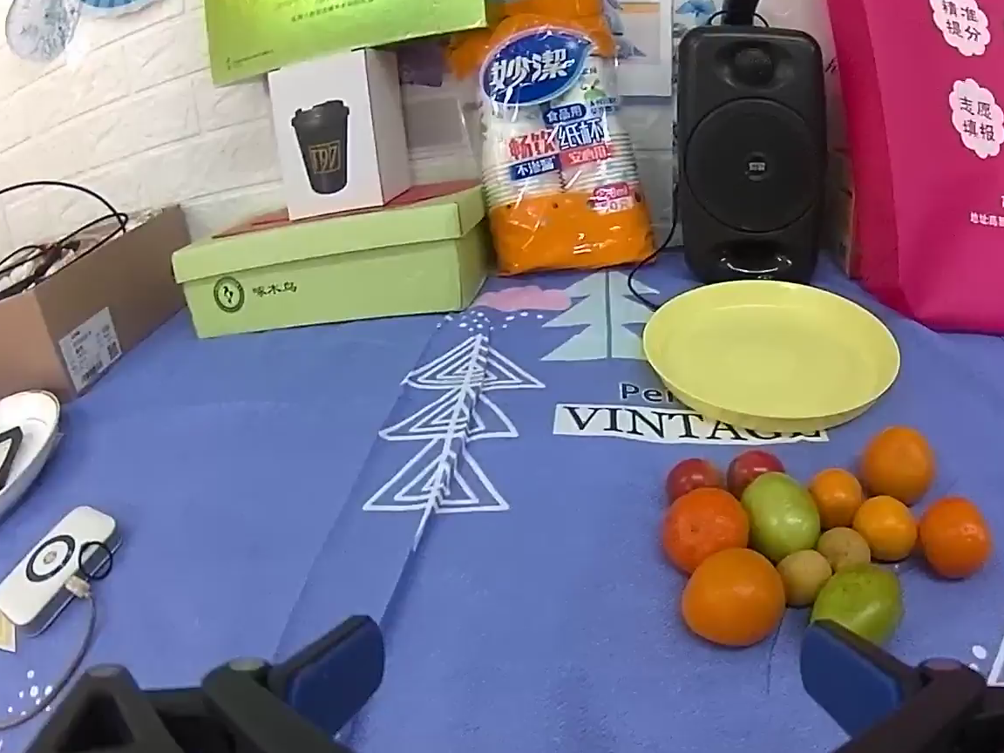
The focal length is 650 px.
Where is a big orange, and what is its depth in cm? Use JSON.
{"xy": [732, 598], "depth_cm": 26.2}
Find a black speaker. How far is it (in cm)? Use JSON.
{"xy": [751, 102], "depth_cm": 46.1}
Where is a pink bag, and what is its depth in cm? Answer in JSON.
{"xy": [993, 177], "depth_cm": 44.1}
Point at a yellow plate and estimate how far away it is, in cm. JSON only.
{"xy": [751, 354], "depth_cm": 46.1}
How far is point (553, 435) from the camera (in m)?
0.397
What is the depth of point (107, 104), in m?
0.527
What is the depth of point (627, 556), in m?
0.320
